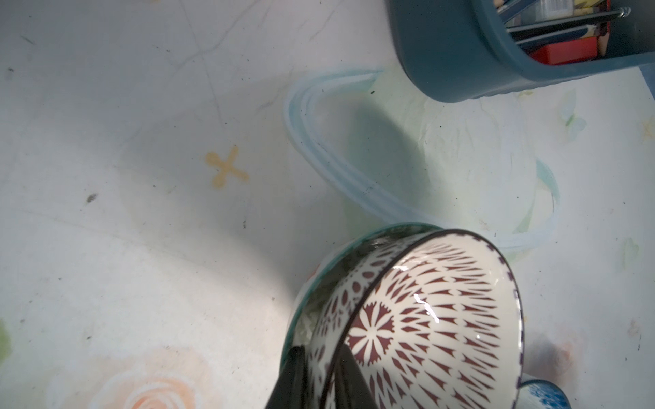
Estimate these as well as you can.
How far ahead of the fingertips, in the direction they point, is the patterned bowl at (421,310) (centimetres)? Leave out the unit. 3.7
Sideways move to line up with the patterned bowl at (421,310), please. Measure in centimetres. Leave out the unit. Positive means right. +6.1
